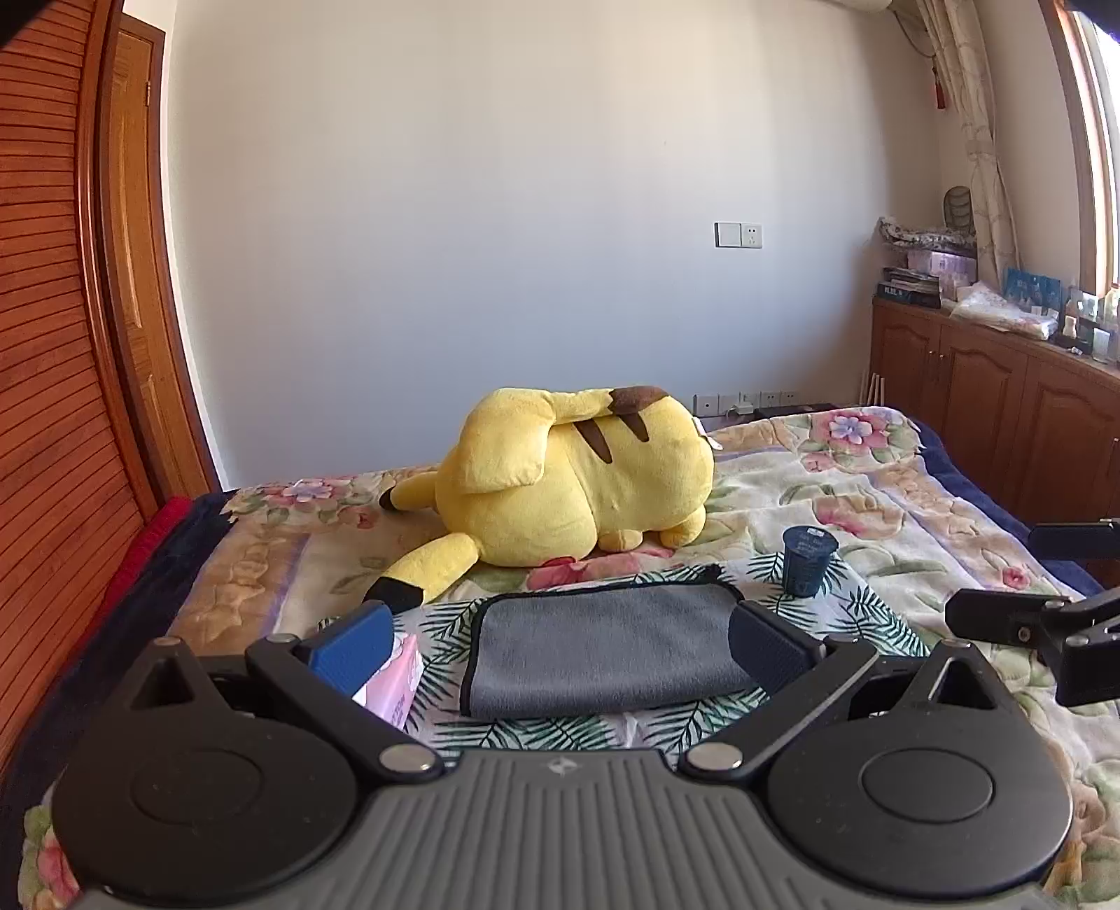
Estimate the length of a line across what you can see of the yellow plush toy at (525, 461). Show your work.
Actual span ≈ 23.4 cm
Edges: (509, 388), (548, 560)
Apparent span = √((548 − 509)² + (560 − 388)²) = 176 px
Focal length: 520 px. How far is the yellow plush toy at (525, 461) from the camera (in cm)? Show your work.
Depth = focal length × actual span ÷ apparent span = 520 × 23.4 ÷ 176 = 69.1 cm
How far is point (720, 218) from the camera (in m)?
1.511
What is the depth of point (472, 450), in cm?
63.5
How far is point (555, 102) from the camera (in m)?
1.302
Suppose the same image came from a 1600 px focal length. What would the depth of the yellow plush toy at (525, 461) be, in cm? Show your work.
Depth = focal length × actual span ÷ apparent span = 1600 × 23.4 ÷ 176 = 212.7 cm
